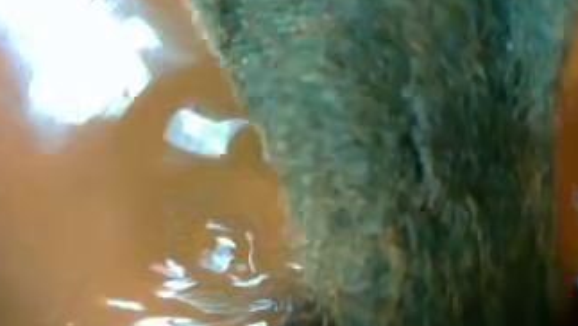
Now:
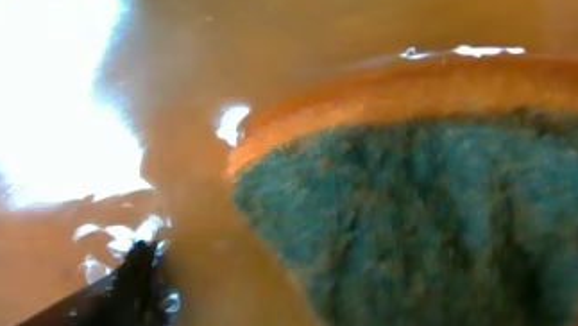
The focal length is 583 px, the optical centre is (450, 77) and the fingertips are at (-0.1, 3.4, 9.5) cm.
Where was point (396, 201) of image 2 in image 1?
out of view
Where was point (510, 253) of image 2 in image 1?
out of view
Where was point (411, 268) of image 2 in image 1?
out of view
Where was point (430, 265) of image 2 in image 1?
out of view
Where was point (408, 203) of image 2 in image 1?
out of view
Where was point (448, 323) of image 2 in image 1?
[369, 15]
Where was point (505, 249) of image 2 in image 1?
out of view
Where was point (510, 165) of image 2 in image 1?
out of view
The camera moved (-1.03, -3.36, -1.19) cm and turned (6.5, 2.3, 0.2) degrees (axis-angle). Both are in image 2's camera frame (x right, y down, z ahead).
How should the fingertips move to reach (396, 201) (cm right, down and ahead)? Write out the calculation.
Same point in image 1: out of view, so can't triangulate
Depth by eye ≈ 8.5 cm
Right of the camera = (x - centre x) × depth / focal length = (396 - 450) × 8.5 / 583 = -0.8 cm
Down from the camera = (y - centre y) × depth / focal length = (201 - 77) × 8.5 / 583 = 1.8 cm
Offset = (right, down, depth) - fingertips = (-0.8, 1.8, 8.5) - (-0.1, 3.4, 9.5) = (-0.7, -1.6, -1.0) cm
Is that point where the fingertips would close? no
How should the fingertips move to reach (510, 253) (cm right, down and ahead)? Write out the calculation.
Same point in image 1: out of view, so can't triangulate
Depth by eye ≈ 8.6 cm
Right of the camera = (x - centre x) × depth / focal length = (510 - 450) × 8.6 / 583 = 0.9 cm
Down from the camera = (y - centre y) × depth / focal length = (253 - 77) × 8.6 / 583 = 2.6 cm
Offset = (right, down, depth) - fingertips = (0.9, 2.6, 8.6) - (-0.1, 3.4, 9.5) = (1.0, -0.8, -0.9) cm
Is that point where the fingertips would close? maybe
